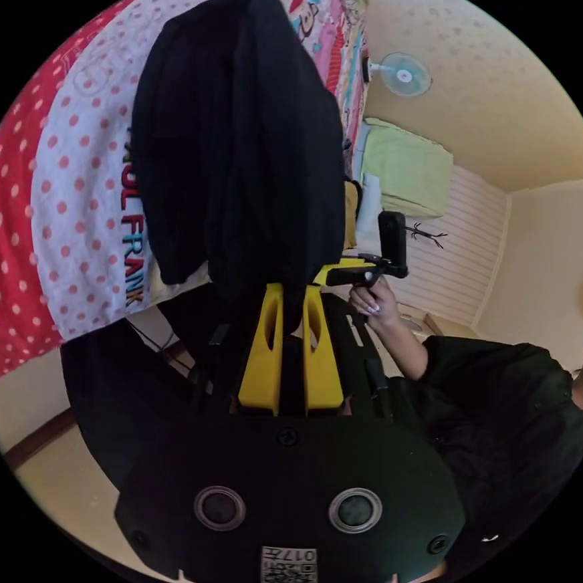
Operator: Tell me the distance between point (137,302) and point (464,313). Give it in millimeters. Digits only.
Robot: 3685
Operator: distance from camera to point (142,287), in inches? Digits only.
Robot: 7.7
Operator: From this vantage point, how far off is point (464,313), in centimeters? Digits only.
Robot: 227.6
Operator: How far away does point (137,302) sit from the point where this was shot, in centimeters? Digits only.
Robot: 20.0
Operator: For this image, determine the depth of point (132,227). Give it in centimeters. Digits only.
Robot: 14.6
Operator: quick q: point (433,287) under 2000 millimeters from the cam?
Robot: nope
